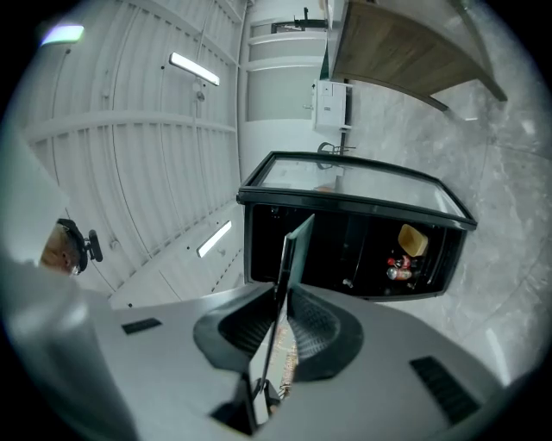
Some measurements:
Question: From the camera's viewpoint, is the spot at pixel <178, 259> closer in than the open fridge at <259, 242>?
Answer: No

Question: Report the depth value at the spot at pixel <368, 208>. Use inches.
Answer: 12.9 in

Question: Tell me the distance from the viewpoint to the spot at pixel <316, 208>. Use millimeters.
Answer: 363 mm

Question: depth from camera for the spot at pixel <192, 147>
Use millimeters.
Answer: 1917 mm

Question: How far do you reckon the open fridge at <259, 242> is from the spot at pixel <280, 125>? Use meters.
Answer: 3.216 m

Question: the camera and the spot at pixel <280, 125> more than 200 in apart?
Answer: No

